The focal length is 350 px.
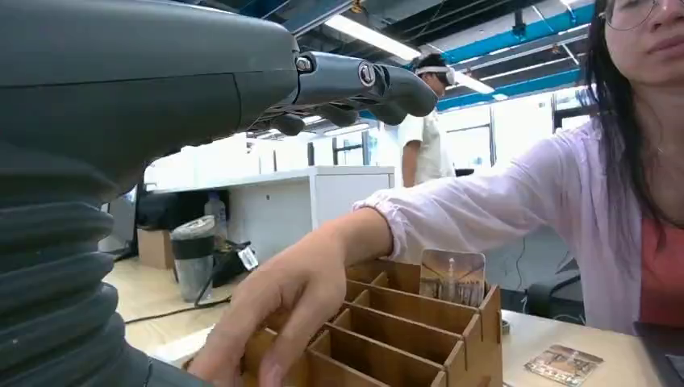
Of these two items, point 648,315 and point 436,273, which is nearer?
point 436,273

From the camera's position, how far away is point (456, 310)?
25.0 cm

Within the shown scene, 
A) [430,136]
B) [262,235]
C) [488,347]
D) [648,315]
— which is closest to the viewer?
[488,347]

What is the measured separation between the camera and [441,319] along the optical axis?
0.258 metres

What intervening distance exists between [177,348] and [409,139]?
162.0cm

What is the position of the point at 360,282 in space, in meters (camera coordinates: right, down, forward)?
(0.013, 0.079, 0.315)

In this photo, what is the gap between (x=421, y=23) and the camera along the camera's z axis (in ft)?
11.998

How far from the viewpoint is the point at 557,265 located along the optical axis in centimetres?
238.4

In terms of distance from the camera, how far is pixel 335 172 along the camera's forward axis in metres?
0.586

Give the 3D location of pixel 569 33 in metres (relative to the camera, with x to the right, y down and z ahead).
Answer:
(2.328, -1.693, 3.571)

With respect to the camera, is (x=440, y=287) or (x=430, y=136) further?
(x=430, y=136)

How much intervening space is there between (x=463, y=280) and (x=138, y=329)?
54.0cm

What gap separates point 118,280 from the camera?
36.03 inches

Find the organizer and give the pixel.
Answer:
(404, 343)

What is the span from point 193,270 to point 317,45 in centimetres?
427.0

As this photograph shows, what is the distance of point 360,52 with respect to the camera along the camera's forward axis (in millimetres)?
4147

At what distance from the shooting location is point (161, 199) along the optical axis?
1.068 m

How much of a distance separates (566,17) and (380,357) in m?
4.509
